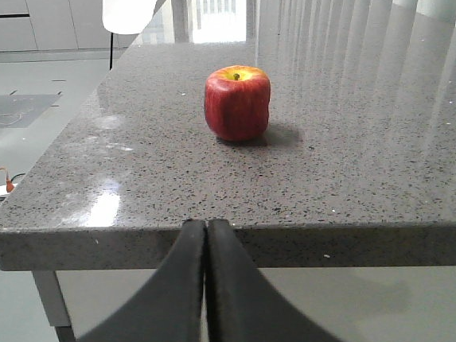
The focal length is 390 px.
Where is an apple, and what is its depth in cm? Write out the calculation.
Position in the image: (238, 90)
Opposite edges: (237, 65), (237, 141)
Apparent size = 141 - 65 = 76 px
Actual size: about 7.5 cm
Depth = focal length * actual size / apparent size = 390 * 7.5 / 76 = 38.5 cm
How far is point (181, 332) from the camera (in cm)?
6.3
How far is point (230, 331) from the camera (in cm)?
6.6
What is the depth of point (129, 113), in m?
0.470
